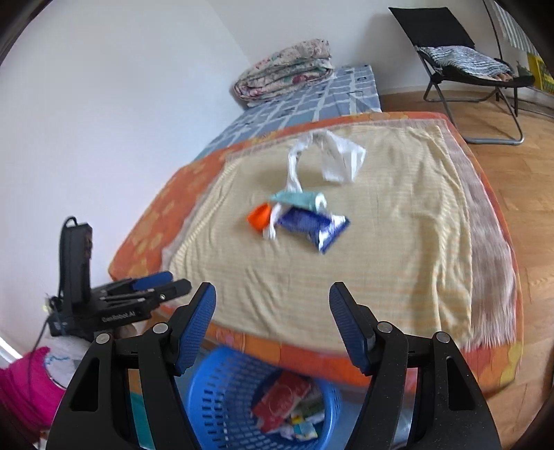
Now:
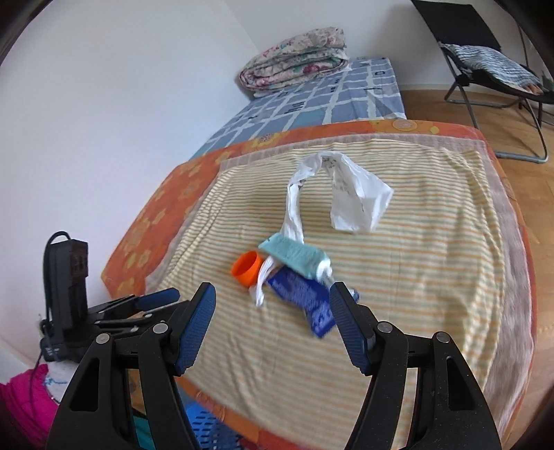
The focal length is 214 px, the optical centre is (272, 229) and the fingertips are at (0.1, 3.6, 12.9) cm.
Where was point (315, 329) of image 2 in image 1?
[319, 245]
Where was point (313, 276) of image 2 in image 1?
[313, 207]
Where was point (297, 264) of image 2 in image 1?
[300, 201]
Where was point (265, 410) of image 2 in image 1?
[284, 324]
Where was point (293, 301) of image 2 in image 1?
[299, 229]
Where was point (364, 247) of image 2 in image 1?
[348, 193]
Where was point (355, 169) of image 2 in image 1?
[337, 139]
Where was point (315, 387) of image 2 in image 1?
[325, 293]
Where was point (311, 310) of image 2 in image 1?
[314, 231]
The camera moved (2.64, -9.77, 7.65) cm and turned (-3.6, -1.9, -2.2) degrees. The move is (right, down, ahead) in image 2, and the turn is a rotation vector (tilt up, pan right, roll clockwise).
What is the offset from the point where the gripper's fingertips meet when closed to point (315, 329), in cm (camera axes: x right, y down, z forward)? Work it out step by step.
Match in image 1: (319, 245)
Lens distortion: too large to triangulate
Estimated depth ≈ 20.1 cm
Right of the camera ≈ 4.5 cm
Down from the camera ≈ 10.3 cm
Offset = (right, down, depth) − fingertips = (4.5, 10.3, 20.1) − (0.1, 3.6, 12.9) = (4.4, 6.7, 7.2) cm
Between the fingers? no
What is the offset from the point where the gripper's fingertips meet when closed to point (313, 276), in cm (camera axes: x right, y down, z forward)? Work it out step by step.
Match in image 1: (313, 207)
Lens distortion: small
With the camera's turn undone = (313, 207) rotated by (3.6, 1.9, 2.2) degrees = (322, 195)
Parallax in y = 195 − 276 = -81 px
Pixels from centre = 195 − 229 = -34 px
Depth = (focal length × move down − pixels from centre × move ahead) / parallax = (214 × (-9.77) − (-34) × 7.65) / (-81) = (-2090.78 − (-260.1)) / (-81) = -1830.68 / (-81) = 22.6 cm
Right of the camera ≈ 4.5 cm
Down from the camera ≈ 5.1 cm
Offset = (right, down, depth) − fingertips = (4.5, 5.1, 22.6) − (0.1, 3.6, 12.9) = (4.4, 1.5, 9.7) cm
Between the fingers? no
